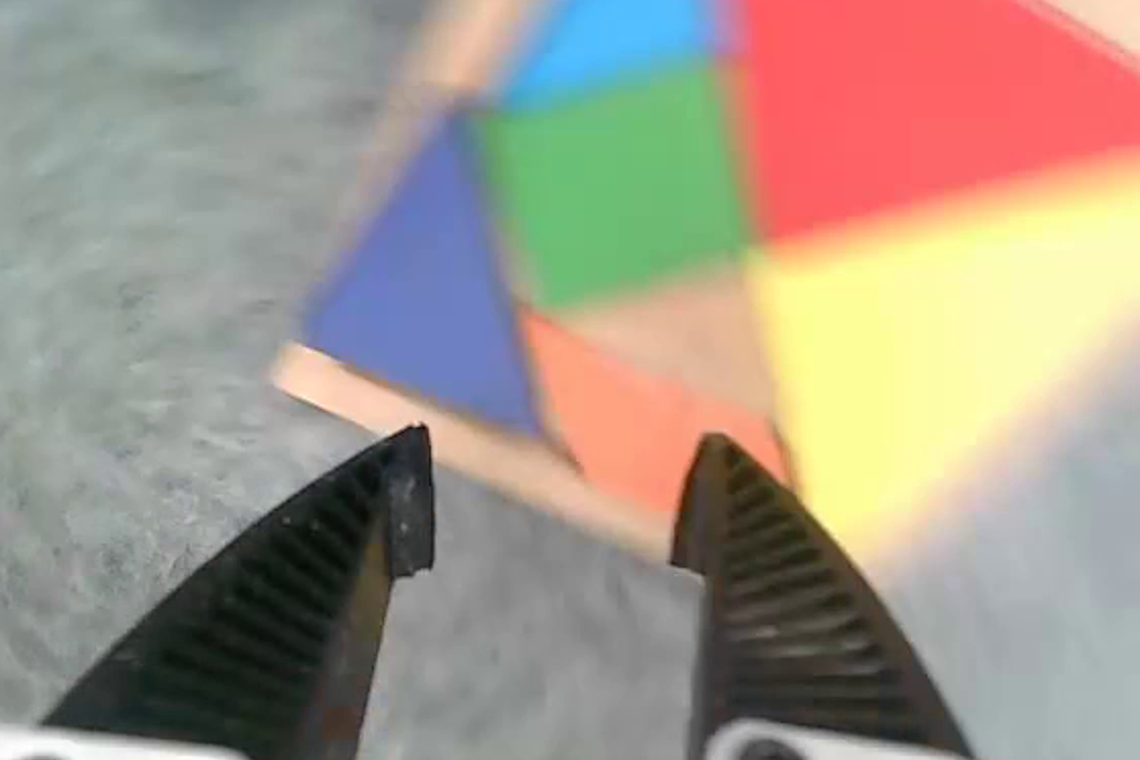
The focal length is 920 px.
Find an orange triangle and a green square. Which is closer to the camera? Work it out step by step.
Orange triangle: at (630, 425), depth ≈ 16.4 cm
Green square: at (615, 193), depth ≈ 14.2 cm
Depths: 14.2 < 16.4
Answer: green square
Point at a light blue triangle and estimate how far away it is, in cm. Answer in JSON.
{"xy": [638, 9], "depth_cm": 12.9}
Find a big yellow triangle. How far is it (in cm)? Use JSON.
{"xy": [924, 329], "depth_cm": 14.8}
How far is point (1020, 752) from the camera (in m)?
0.210
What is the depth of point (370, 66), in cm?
14.5
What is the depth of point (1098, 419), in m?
0.165
